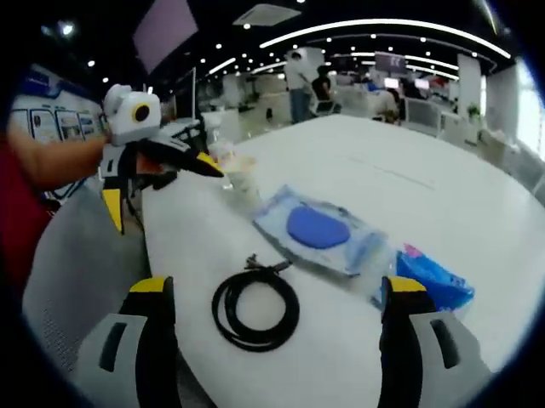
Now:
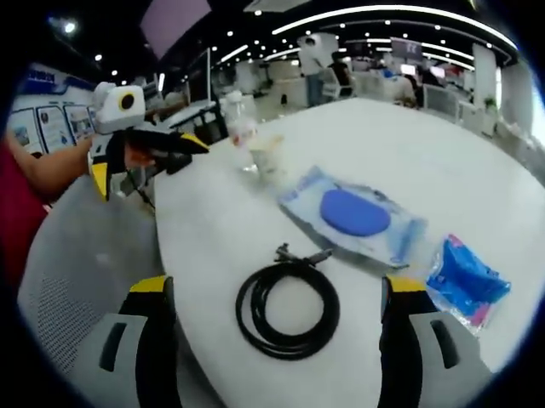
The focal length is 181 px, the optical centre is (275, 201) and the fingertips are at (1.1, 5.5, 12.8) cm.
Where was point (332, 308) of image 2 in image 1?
[293, 309]
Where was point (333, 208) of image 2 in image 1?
[298, 224]
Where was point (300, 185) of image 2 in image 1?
[270, 203]
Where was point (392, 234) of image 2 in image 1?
[351, 246]
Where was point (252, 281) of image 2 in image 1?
[226, 286]
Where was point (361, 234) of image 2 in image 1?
[321, 246]
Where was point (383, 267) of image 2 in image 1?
[338, 275]
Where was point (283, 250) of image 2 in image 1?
[252, 259]
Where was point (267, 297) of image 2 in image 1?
[238, 299]
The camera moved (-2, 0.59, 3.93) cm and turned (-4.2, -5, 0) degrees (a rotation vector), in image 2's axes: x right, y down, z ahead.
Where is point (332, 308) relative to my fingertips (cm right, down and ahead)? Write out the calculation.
Match in image 1: (293, 309)
Lens distortion: too large to triangulate
Depth by eye ~ 14.6 cm
Right of the camera ~ 5.5 cm
Down from the camera ~ 10.4 cm
From the fingertips = (right, down, depth) - fingertips = (5.5, 10.4, 14.6) - (1.1, 5.5, 12.8) = (4.4, 4.9, 1.8) cm
If I closed now, would that point be between the fingertips? no
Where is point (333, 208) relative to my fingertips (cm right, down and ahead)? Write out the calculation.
Match in image 1: (298, 224)
Lens distortion: too large to triangulate
Depth by eye ~ 24.3 cm
Right of the camera ~ 8.0 cm
Down from the camera ~ 1.1 cm
From the fingertips = (right, down, depth) - fingertips = (8.0, 1.1, 24.3) - (1.1, 5.5, 12.8) = (6.9, -4.4, 11.5) cm
If I closed now, would that point be between the fingertips? no
